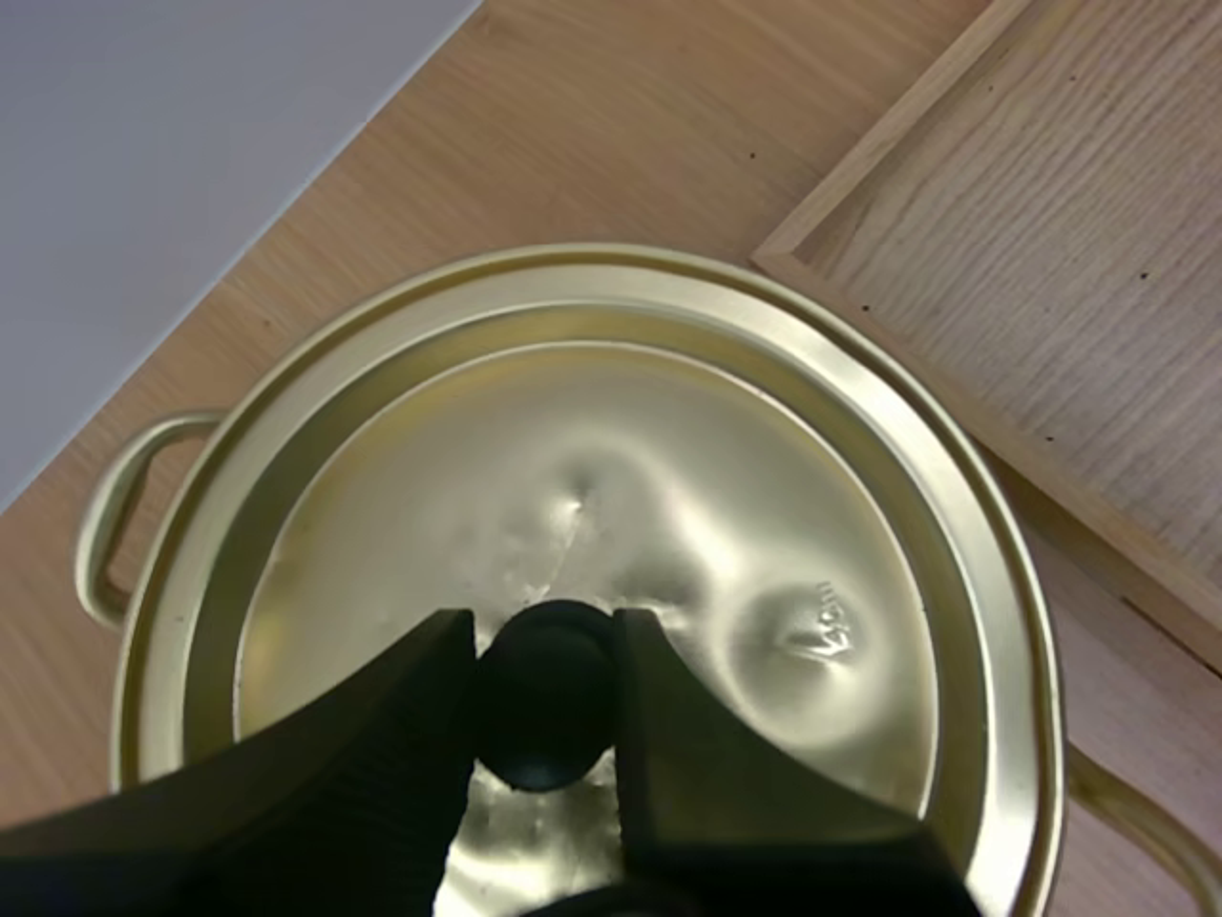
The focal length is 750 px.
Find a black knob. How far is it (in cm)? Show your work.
Location: (543, 703)
Endpoints: (546, 602), (546, 791)
Span in pixels = 791 - 602 = 189 px
Physical span ≈ 2.9 cm
Distance from the camera = focal length · physical span / span in pixels = 750 · 2.9 / 189 = 11.5 cm
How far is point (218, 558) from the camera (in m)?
0.145
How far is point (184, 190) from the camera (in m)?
0.274
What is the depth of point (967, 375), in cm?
20.3
